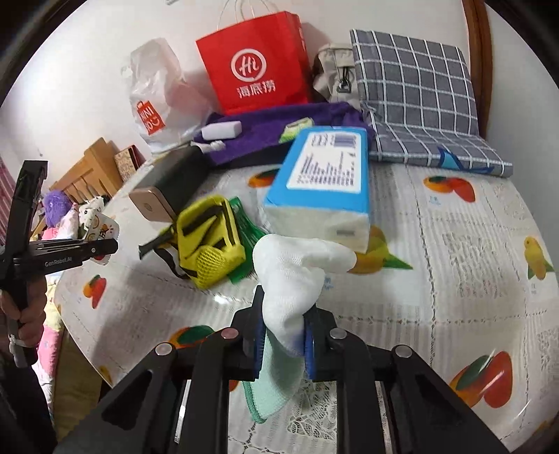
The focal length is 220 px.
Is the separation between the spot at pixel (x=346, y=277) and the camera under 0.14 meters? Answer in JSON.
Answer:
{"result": false}
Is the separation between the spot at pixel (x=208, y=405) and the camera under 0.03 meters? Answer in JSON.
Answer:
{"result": false}
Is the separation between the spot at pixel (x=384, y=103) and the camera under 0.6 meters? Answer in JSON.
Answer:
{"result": true}
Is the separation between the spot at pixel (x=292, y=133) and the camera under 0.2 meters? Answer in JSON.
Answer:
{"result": false}
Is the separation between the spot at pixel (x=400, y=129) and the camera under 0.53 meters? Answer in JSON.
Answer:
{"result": true}
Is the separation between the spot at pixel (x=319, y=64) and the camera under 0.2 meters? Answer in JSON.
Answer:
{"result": false}
